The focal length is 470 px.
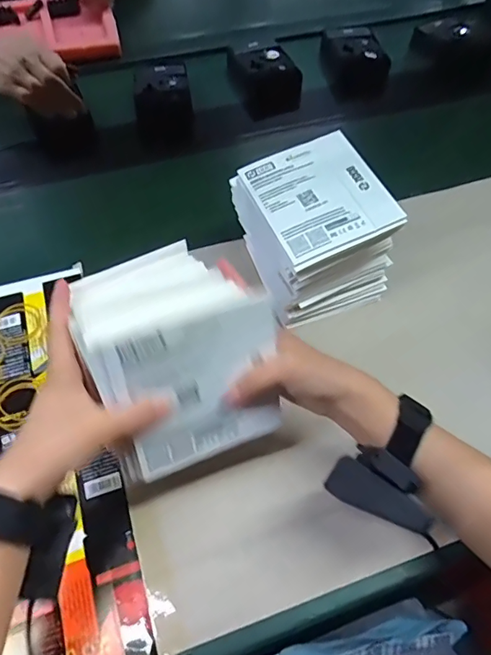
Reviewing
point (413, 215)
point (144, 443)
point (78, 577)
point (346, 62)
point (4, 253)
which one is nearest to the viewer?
point (144, 443)

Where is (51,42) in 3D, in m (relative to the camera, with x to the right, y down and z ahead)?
(-0.316, -0.465, 0.767)

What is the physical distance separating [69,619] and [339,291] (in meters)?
0.364

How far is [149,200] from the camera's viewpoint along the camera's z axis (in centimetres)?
65.6

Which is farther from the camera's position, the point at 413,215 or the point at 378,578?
the point at 413,215

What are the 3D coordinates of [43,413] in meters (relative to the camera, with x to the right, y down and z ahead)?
(-0.128, 0.054, 0.298)

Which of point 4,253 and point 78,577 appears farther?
point 4,253

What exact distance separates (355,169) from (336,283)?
0.359 feet

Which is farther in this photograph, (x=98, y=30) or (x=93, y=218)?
(x=98, y=30)

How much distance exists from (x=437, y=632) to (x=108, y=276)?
431mm

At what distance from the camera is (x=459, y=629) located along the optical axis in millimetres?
425

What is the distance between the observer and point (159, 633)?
35.0 cm

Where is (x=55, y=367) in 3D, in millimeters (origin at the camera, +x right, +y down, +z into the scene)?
(-126, 27, 313)

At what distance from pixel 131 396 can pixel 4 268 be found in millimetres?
466

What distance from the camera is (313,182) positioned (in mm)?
438

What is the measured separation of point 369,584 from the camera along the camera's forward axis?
37.0 centimetres

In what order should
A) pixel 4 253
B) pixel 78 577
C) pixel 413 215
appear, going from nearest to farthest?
1. pixel 78 577
2. pixel 413 215
3. pixel 4 253

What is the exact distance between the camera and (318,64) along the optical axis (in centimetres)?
81.5

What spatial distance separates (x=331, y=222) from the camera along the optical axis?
1.357ft

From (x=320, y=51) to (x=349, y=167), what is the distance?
1.625 feet

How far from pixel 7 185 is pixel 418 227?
55.1cm

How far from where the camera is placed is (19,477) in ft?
0.905

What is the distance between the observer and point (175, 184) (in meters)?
0.647
